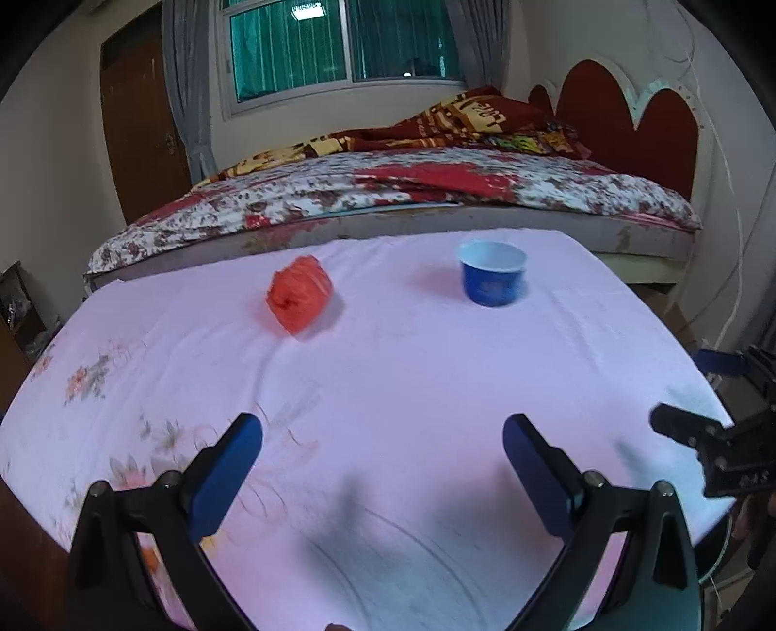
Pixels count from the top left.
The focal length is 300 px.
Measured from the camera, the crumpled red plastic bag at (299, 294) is 28.3 centimeters away.
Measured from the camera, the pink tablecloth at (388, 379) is 25.4 centimeters away.
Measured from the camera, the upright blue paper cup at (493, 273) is 28.7 centimeters away.
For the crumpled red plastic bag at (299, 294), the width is 7.2 centimeters.
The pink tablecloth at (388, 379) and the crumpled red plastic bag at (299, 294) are 12.0 centimeters apart.
